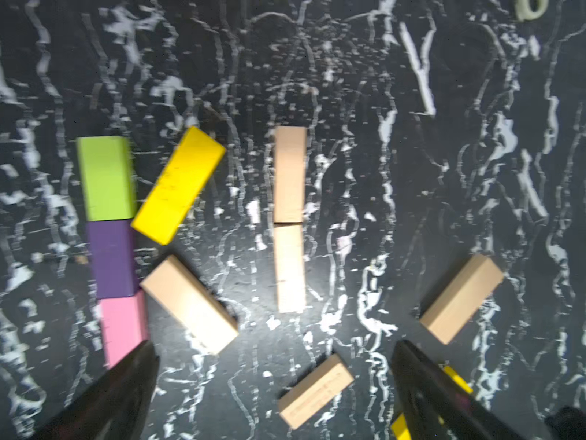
depth reading for the lime green block seen at (103, 153) (inches) = 7.4
the lime green block seen at (103, 153) ↔ the pink block seen at (125, 327) distance (inches) = 5.3
physical length of the tan block seen at (474, 283) (inches) = 3.5
camera proximity the tan block seen at (474, 283) vs the pink block seen at (125, 327) = pink block
